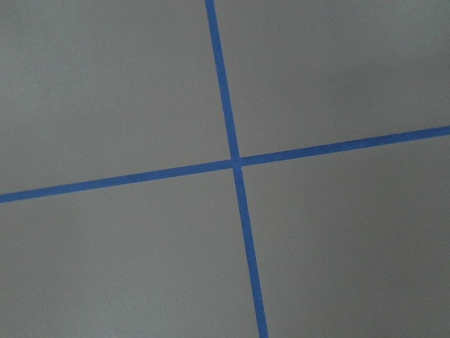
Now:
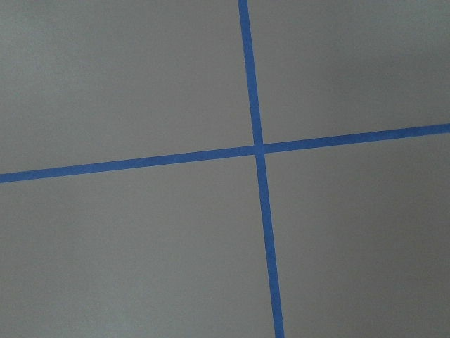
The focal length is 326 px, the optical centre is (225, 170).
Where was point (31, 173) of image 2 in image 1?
[20, 195]
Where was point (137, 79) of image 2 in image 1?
[116, 100]
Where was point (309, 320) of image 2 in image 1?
[292, 325]
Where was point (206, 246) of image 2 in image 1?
[190, 259]
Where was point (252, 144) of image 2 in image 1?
[229, 158]
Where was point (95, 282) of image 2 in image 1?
[85, 297]
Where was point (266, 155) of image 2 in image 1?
[243, 168]
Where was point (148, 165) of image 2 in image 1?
[131, 182]
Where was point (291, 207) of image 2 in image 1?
[270, 217]
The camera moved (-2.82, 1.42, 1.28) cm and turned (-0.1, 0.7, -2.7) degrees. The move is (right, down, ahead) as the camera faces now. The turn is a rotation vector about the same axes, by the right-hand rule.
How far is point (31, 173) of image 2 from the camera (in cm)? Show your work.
In image 1: (20, 195)
Lens distortion: small
Corrected for the turn = (20, 195) rotated by (0.1, -0.7, 2.7) degrees = (13, 185)
Shift in x = 13 − 31 = -18 px
Pixels from centre = 13 − 225 = -212 px
Depth = (focal length × move right − pixels from centre × move ahead) / shift = (326 × (-2.82) − (-212) × 1.28) / (-18) = (-919.32 − (-271.36)) / (-18) = -647.96 / (-18) = 36.0 cm
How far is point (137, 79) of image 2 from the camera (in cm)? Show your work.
In image 1: (116, 100)
Lens distortion: small
Corrected for the turn = (116, 100) rotated by (0.1, -0.7, 2.7) degrees = (115, 94)
Shift in x = 115 − 137 = -22 px
Pixels from centre = 115 − 225 = -110 px
Depth = (focal length × move right − pixels from centre × move ahead) / shift = (326 × (-2.82) − (-110) × 1.28) / (-22) = (-919.32 − (-140.8)) / (-22) = -778.52 / (-22) = 35.4 cm
